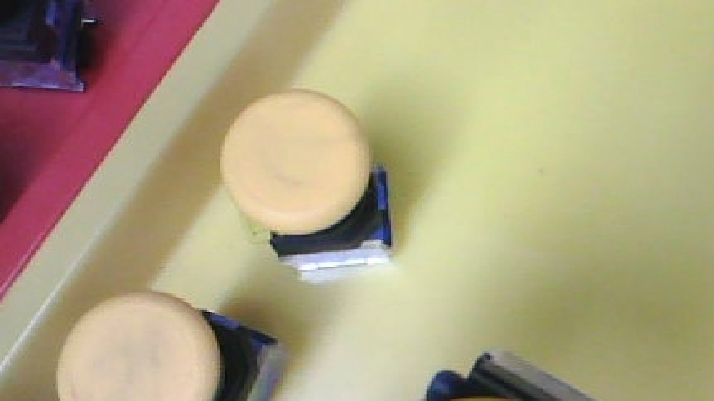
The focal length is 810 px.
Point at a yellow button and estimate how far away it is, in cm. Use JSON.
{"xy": [139, 365], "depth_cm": 20.0}
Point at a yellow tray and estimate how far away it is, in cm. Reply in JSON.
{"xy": [685, 121], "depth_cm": 29.3}
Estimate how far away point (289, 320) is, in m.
0.277
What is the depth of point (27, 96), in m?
0.293
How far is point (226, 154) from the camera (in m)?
0.211
